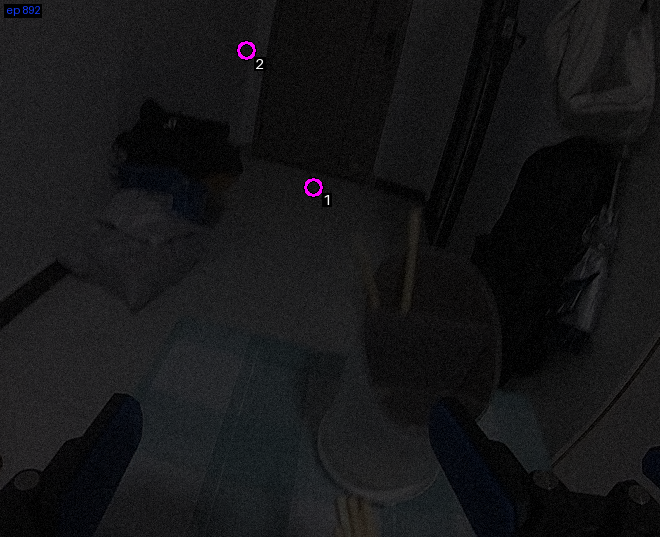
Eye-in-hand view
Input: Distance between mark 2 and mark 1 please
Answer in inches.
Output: Approx. 39.4 in
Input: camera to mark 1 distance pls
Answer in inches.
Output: Approx. 90.0 in
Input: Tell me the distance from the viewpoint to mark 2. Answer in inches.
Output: Approx. 82.4 in
